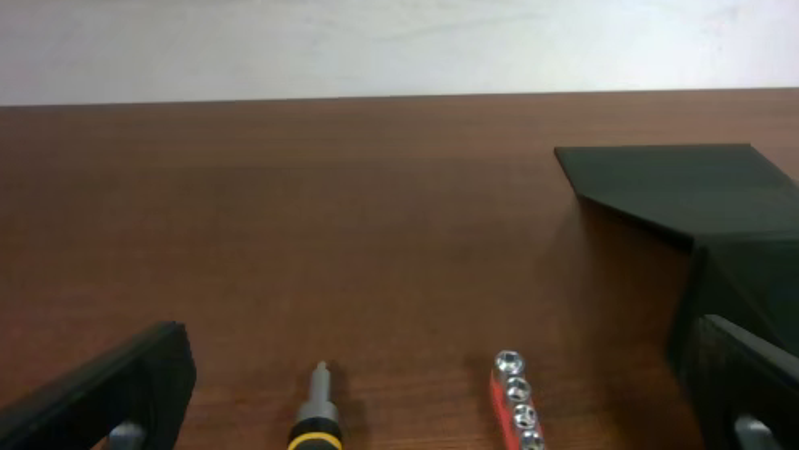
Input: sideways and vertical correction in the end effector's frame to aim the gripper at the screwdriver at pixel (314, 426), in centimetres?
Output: left by 5.8 cm, down by 14.3 cm
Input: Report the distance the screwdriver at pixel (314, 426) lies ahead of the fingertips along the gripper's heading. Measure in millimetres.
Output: 91 mm
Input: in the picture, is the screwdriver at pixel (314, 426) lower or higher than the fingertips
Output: lower
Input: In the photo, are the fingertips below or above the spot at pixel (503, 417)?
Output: above
